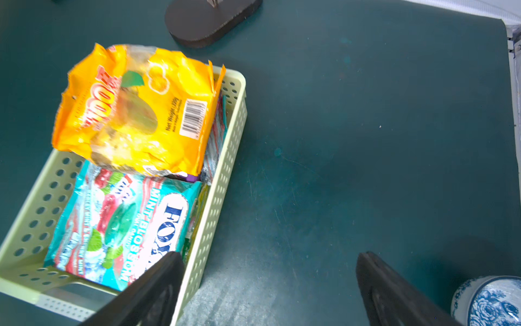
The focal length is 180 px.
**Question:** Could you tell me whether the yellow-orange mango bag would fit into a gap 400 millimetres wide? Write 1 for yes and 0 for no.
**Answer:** 1

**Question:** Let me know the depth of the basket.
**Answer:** Roughly 195 millimetres

